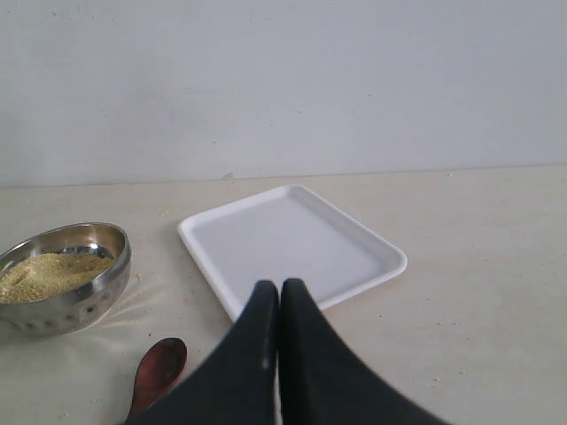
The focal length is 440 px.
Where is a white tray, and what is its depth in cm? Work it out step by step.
Position in the image: (280, 234)
Edges: (206, 279), (364, 226)
Apparent size = sqrt((364 - 206)^2 + (279 - 226)^2) = 167 px
Actual size ≈ 19.8 cm
Depth = focal length * actual size / apparent size = 440 * 19.8 / 167 = 52.2 cm
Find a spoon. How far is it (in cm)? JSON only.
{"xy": [162, 365], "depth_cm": 37.6}
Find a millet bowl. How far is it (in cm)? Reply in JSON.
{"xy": [72, 310], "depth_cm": 40.0}
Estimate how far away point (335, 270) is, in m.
0.473
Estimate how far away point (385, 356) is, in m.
0.364
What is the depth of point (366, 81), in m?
0.613
